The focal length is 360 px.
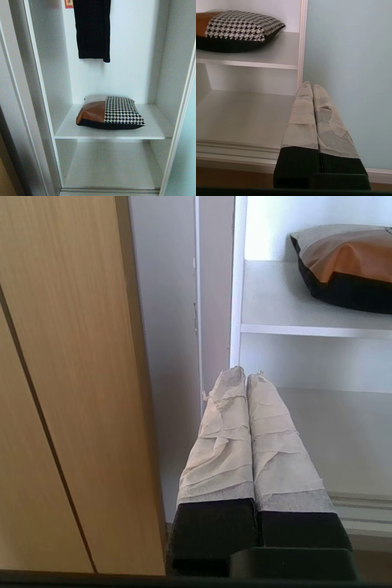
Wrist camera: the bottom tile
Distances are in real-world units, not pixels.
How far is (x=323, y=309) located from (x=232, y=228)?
12.55 inches

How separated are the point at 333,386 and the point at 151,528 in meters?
0.855

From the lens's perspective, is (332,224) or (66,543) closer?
(66,543)

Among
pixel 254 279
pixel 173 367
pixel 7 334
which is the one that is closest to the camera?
pixel 7 334

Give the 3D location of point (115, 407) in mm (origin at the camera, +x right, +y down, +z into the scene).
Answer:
(-104, 20, 467)

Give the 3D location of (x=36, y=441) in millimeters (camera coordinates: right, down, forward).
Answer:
(-216, 67, 494)

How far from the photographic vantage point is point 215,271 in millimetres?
500

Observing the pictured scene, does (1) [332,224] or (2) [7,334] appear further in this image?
(1) [332,224]

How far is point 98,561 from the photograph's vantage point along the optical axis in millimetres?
660

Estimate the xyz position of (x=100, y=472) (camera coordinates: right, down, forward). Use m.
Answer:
(-0.139, 0.117, 0.527)

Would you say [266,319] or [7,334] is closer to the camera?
[7,334]

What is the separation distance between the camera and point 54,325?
0.405 meters

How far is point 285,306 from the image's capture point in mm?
725

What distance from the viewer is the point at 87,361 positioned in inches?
16.91

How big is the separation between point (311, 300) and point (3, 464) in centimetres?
63.7

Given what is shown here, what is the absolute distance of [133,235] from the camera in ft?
1.494

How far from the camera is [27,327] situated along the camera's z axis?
0.406 meters

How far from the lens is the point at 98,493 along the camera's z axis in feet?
1.817

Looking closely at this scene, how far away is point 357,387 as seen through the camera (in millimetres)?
1203

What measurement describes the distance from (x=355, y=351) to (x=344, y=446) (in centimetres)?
33.5

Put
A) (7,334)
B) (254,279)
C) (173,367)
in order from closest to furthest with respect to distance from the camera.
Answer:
1. (7,334)
2. (173,367)
3. (254,279)

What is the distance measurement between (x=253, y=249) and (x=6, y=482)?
0.843 m

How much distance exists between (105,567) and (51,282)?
53.4cm
